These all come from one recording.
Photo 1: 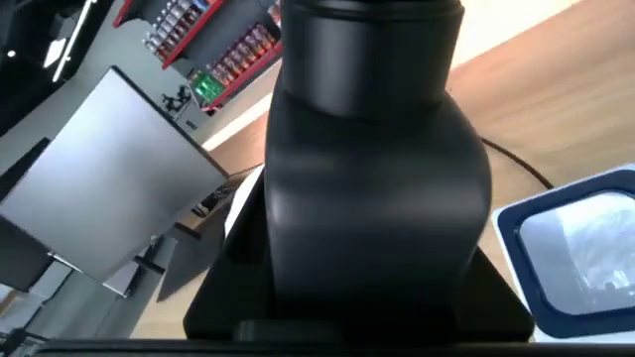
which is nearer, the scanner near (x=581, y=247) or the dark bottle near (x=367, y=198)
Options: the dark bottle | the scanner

the dark bottle

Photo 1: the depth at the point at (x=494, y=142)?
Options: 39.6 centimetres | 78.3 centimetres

39.6 centimetres

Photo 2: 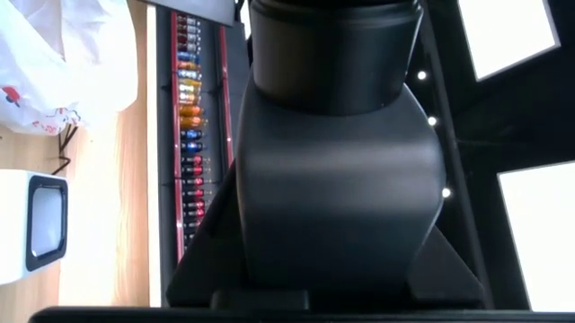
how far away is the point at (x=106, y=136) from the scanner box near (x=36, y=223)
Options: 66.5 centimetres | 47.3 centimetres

47.3 centimetres

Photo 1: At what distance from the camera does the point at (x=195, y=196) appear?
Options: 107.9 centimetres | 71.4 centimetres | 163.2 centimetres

71.4 centimetres

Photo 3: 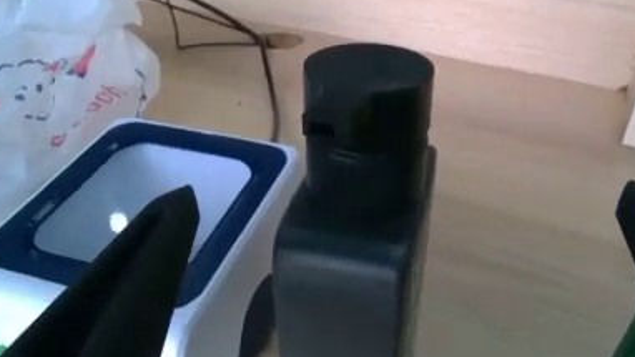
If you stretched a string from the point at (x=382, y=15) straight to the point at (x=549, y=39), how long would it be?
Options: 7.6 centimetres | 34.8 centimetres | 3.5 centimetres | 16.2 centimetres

16.2 centimetres

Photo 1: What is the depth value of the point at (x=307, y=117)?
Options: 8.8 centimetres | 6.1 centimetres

6.1 centimetres

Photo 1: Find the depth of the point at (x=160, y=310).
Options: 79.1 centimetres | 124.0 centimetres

79.1 centimetres

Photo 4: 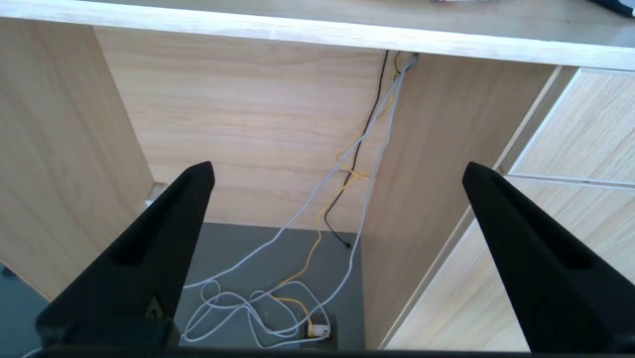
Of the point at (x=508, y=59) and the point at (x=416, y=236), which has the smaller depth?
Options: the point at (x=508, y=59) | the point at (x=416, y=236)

the point at (x=508, y=59)

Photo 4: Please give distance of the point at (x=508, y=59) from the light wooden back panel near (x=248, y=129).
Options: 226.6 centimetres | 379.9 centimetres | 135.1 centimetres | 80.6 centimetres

80.6 centimetres

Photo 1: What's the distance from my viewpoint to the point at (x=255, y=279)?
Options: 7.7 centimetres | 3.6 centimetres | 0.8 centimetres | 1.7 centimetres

7.7 centimetres

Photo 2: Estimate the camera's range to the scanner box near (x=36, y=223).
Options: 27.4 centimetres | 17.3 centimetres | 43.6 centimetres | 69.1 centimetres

27.4 centimetres

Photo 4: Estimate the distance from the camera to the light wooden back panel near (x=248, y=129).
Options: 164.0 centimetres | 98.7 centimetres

98.7 centimetres

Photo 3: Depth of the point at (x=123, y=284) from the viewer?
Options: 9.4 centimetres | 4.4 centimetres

9.4 centimetres

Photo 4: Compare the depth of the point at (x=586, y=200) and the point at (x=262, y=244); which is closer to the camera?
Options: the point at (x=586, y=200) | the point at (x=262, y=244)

the point at (x=586, y=200)

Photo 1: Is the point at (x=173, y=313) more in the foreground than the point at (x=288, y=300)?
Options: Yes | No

No

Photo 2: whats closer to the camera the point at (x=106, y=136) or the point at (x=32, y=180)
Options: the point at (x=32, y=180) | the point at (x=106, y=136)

the point at (x=32, y=180)

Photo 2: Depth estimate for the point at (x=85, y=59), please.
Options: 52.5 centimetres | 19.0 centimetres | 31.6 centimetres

52.5 centimetres

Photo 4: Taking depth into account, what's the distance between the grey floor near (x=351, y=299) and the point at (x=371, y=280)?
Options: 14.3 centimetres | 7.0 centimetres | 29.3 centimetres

14.3 centimetres

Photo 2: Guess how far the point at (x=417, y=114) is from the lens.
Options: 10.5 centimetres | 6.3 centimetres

6.3 centimetres

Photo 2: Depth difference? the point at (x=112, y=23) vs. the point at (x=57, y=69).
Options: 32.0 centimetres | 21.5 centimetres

21.5 centimetres

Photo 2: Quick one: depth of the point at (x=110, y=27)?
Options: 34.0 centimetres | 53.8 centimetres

53.8 centimetres

